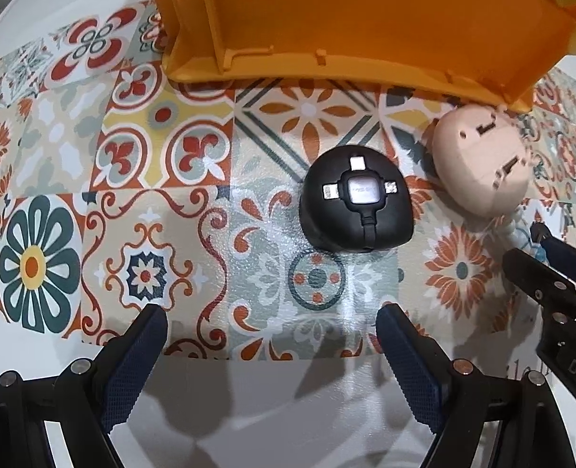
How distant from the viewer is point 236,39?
0.139 metres

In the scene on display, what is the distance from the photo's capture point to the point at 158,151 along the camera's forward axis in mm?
156

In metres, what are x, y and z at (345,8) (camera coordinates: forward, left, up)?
(0.116, -0.032, 0.116)

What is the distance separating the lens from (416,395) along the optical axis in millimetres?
75

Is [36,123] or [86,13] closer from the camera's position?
[36,123]

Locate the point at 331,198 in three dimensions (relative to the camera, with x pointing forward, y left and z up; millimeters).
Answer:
(129, -19, 16)

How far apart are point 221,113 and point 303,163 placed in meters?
0.059

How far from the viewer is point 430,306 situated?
0.149m

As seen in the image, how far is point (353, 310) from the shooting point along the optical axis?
0.146m

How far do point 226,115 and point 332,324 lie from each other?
0.435 feet

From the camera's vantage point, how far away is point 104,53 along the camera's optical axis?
6.68 inches

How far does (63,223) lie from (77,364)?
11.9 cm

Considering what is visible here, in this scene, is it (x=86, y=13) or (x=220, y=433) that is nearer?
(x=220, y=433)

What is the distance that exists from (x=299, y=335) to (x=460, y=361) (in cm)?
8.5

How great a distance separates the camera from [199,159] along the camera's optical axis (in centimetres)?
15.6

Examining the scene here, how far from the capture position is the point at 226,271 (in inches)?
5.76

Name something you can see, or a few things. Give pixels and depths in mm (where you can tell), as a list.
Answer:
- patterned tile mat (133, 191): 150 mm
- beige dome-shaped toy (481, 160): 132 mm
- black round cable gadget (356, 203)

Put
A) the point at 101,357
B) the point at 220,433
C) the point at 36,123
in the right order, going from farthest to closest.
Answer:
1. the point at 36,123
2. the point at 220,433
3. the point at 101,357
